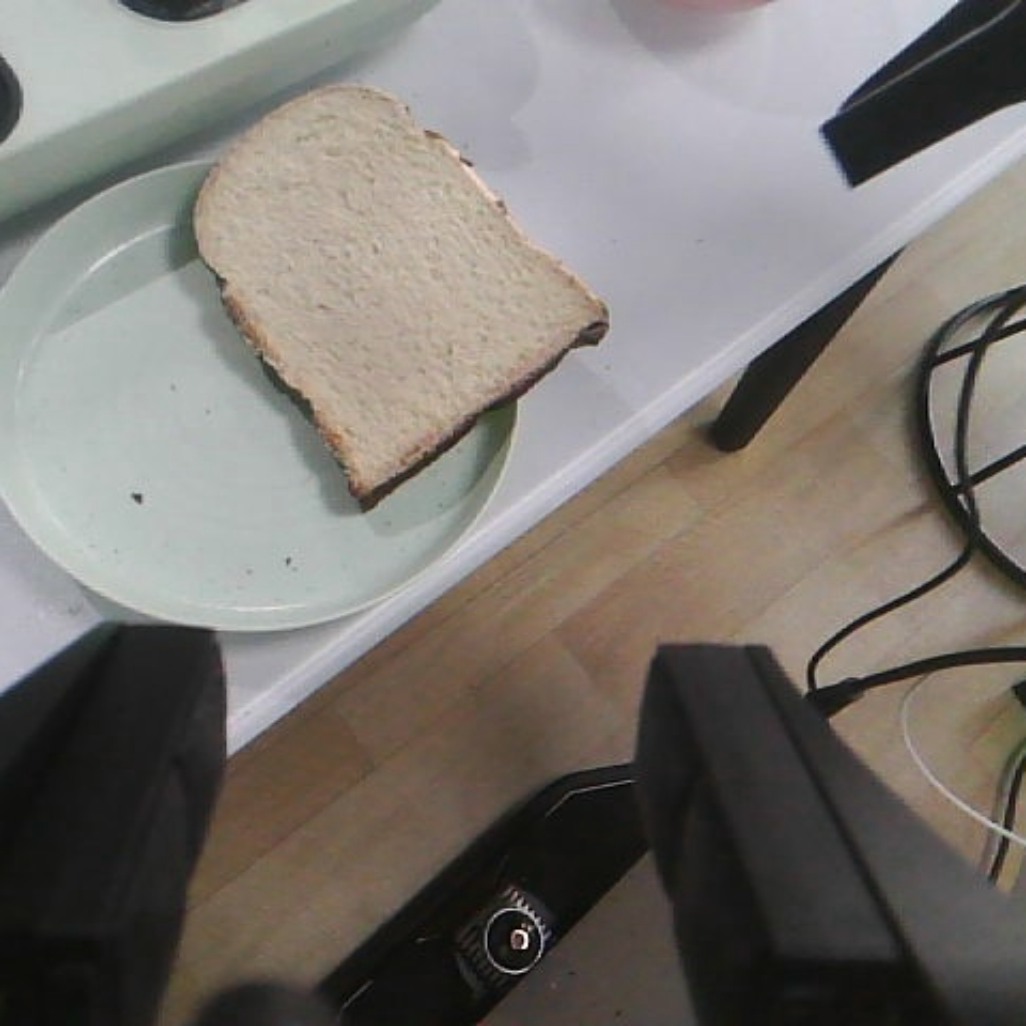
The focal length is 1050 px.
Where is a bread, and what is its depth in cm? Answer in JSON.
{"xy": [379, 276], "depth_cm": 38.0}
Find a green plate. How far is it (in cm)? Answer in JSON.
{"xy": [150, 458], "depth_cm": 36.2}
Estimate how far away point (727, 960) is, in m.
0.08
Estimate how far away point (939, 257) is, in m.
1.49
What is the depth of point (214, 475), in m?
0.36
